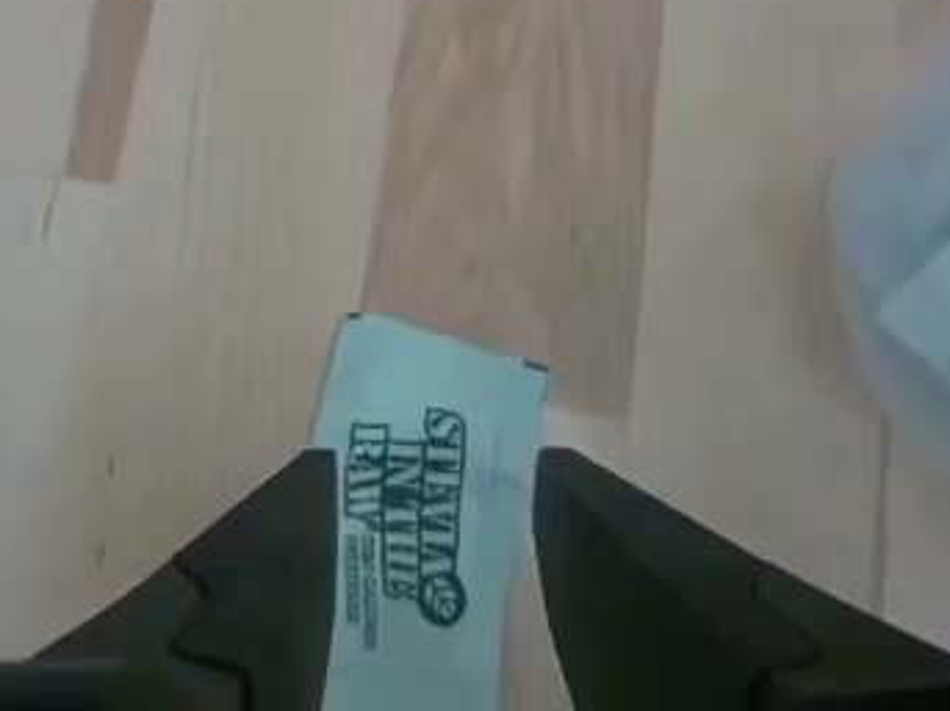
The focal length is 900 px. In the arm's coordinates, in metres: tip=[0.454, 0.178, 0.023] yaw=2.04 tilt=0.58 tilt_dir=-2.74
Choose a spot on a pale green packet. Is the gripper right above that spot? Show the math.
Pale green packet: pixel (433, 405)
Going straight down, the gripper lands at: (414, 489)
Error right in the picture ≈ 0.003 m
Error up in the picture ≈ 0.013 m
Picture right, in the arm's axes = (cos(yaw), sin(yaw)) = (cos(2.04), sin(2.04)) = (-0.452, 0.892)
Picture up, in the arm's axes = (-sin(yaw), cos(yaw)) = (-0.892, -0.452)
Move = error right * picture right + error up * picture up = 0.003 * (-0.452, 0.892) + 0.013 * (-0.892, -0.452) = (-0.013, -0.003) m
Target = tip + move = (0.454, 0.178) + (-0.013, -0.003) = (0.441, 0.175) m
Length of the move = sqrt((-0.013)^2 + (-0.003)^2) = 0.013 m
Lined up (within 0.02 m)? 0.013 < 0.02, so yes
